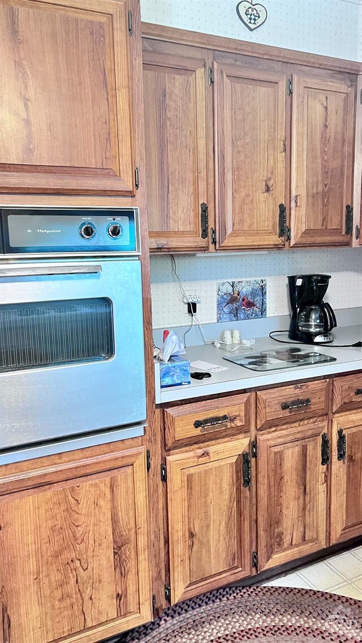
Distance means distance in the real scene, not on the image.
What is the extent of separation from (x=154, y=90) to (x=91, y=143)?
22.3 inches

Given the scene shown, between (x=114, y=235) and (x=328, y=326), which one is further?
(x=328, y=326)

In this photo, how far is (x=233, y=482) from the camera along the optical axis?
1783mm

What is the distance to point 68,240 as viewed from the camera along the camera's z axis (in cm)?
136

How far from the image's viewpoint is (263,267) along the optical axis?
97.7 inches

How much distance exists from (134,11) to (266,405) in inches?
57.1

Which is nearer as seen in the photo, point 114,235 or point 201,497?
point 114,235

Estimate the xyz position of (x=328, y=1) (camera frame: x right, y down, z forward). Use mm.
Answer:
(721, -1557, 2188)

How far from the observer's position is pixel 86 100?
1360 millimetres

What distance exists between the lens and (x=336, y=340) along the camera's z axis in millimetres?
2373

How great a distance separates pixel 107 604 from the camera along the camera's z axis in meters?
1.55

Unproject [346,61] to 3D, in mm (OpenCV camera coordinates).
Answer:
(787, -1237, 2135)

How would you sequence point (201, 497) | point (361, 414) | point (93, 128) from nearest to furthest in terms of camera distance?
1. point (93, 128)
2. point (201, 497)
3. point (361, 414)

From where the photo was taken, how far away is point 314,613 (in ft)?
5.96

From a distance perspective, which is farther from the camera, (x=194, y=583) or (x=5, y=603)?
(x=194, y=583)

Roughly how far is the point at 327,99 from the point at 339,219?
0.56 m

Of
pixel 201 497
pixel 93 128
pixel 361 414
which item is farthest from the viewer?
pixel 361 414

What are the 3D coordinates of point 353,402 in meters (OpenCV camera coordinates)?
(0.77, 0.36, 2.02)

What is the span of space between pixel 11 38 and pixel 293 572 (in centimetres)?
231

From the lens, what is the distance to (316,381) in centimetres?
191

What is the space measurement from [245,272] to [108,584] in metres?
1.59

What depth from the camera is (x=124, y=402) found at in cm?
147

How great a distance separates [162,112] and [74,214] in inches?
28.2
